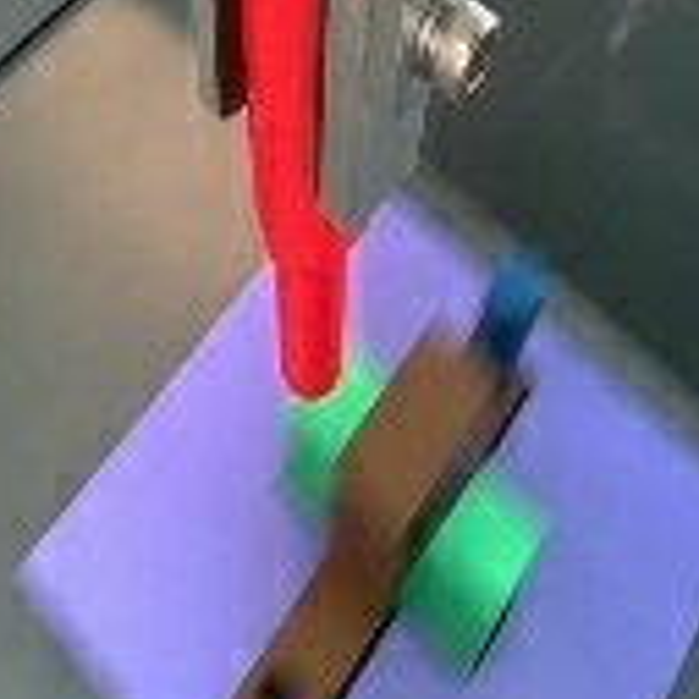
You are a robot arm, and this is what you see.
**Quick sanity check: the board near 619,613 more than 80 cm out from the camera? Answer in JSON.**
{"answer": false}

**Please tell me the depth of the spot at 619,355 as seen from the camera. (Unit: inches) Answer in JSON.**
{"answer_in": 19.6}

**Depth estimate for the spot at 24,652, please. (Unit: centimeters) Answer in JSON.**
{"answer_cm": 40.0}

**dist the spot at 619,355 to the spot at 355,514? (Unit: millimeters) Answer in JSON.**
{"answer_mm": 237}

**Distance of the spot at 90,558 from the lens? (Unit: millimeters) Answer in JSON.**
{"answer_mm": 365}

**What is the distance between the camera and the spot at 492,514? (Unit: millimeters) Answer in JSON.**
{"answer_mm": 331}

